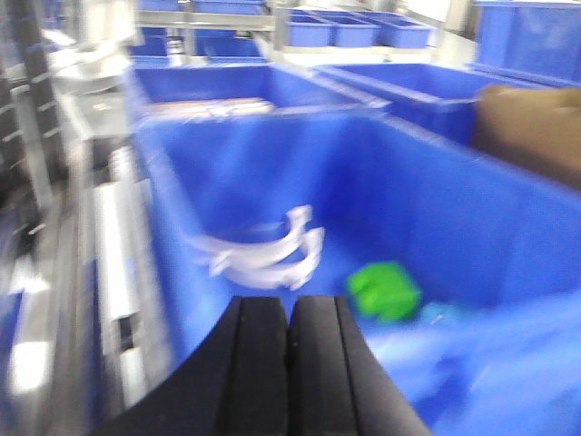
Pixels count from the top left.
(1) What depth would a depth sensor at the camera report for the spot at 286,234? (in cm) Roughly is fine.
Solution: The camera is 59 cm from the spot at 286,234.
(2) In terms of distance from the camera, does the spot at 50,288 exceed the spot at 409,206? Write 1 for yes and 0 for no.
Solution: 0
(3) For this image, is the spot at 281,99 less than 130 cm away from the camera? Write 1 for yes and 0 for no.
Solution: 1
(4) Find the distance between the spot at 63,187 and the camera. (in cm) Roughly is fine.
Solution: It's about 74 cm away.
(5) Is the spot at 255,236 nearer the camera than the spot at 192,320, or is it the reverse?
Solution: The spot at 192,320 is the nearer one.
